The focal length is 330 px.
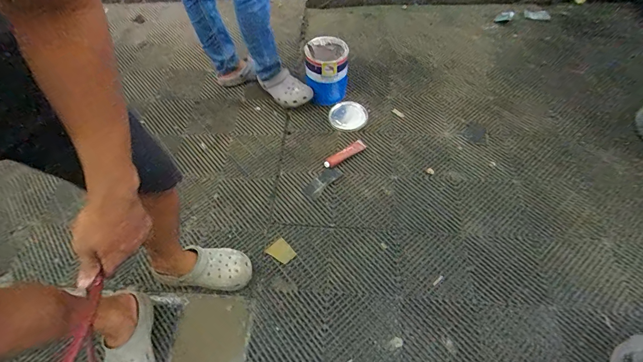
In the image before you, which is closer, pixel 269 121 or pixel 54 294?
pixel 54 294

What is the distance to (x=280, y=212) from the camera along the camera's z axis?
1.076 meters

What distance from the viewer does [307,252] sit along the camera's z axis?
3.258ft

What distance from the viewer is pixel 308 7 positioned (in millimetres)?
1645

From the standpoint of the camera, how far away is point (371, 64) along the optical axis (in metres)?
1.467

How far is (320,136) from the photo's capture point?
125.1 centimetres

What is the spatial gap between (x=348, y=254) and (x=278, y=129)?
1.904 ft

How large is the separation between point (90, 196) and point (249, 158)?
2.683 ft

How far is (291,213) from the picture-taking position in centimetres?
107.2

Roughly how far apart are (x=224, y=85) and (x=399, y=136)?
779 millimetres

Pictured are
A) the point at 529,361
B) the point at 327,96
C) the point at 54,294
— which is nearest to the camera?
the point at 54,294

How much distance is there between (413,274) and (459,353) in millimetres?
220

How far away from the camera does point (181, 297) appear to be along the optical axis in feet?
3.104

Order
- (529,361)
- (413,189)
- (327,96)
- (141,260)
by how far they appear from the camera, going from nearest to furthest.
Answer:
(529,361) → (141,260) → (413,189) → (327,96)

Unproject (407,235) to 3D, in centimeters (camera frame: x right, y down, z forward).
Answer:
(26.7, 16.8, 101.0)

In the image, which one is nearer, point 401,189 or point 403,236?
point 403,236

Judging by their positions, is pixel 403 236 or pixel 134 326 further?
pixel 403 236

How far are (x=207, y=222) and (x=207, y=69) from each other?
75.8 centimetres

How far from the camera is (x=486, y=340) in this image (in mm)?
837

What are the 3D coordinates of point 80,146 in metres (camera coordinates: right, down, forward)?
(-0.292, -0.042, 0.394)

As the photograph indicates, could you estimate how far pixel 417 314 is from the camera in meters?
0.889

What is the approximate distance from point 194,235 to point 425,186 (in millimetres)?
780

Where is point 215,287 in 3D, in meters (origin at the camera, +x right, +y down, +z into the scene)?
(-0.296, 0.298, 0.906)
